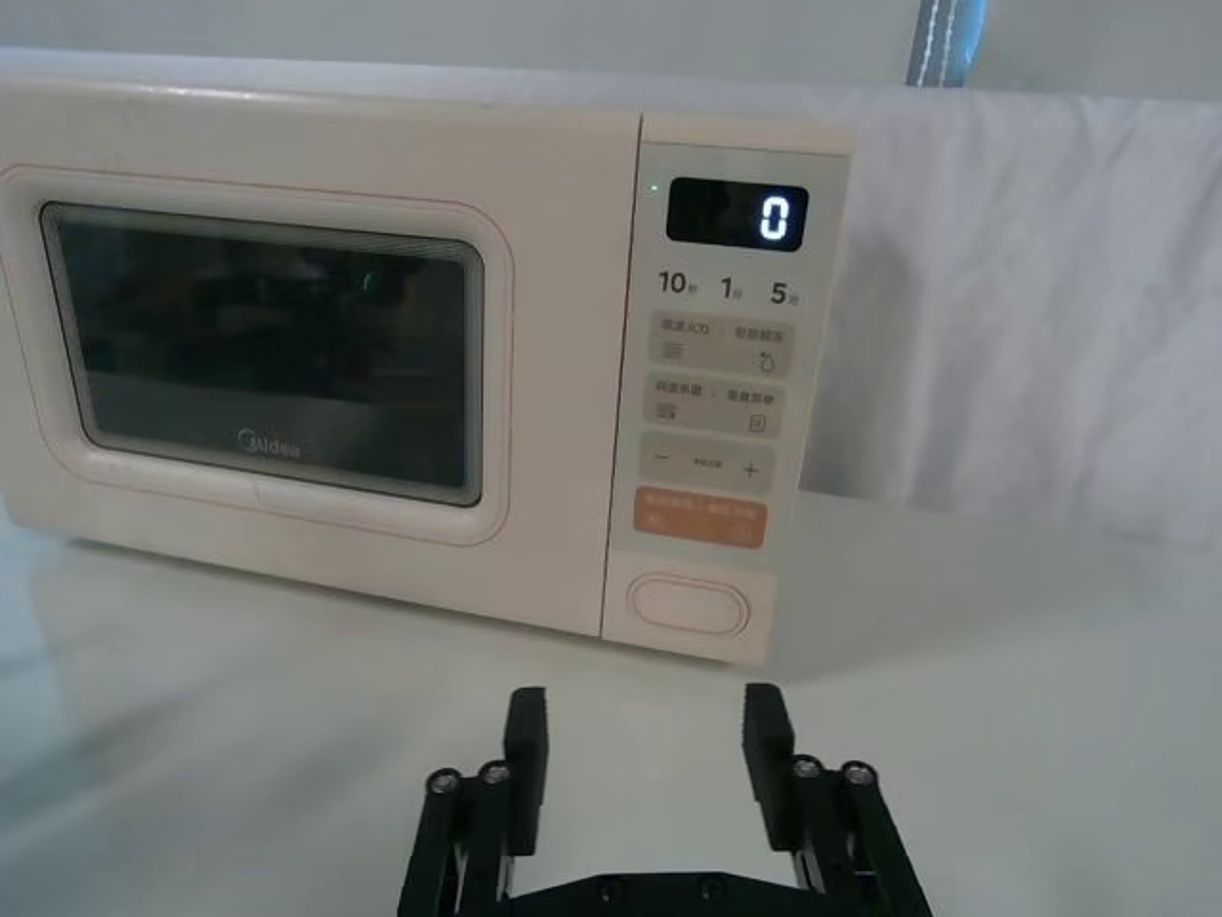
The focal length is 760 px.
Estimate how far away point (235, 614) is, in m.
0.388
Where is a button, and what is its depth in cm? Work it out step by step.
Location: (690, 604)
Edge pixels: (630, 596), (748, 614)
Span in pixels = √((748 − 630)² + (614 − 596)²) = 119 px
Real span ≈ 5.6 cm
Depth = focal length × real span ÷ span in pixels = 760 × 5.6 ÷ 119 = 35.8 cm
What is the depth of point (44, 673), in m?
0.338
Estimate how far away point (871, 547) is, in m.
0.509
